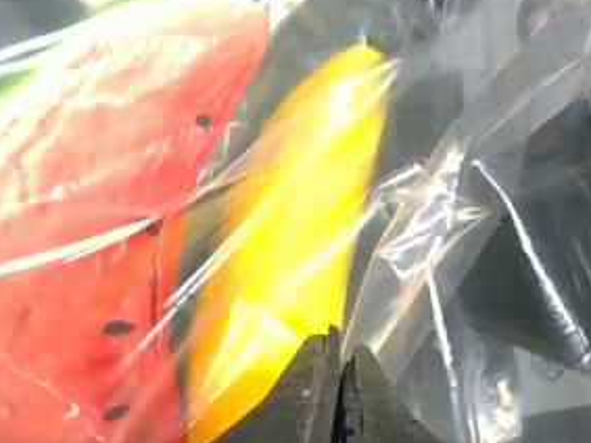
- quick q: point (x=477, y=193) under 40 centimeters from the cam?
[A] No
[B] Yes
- [B]
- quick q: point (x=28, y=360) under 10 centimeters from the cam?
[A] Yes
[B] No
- [B]
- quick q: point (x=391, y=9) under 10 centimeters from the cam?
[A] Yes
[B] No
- [B]
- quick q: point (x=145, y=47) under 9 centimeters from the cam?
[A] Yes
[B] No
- [B]
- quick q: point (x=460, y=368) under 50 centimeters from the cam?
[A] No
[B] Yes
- [B]
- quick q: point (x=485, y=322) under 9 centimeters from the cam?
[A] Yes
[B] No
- [B]
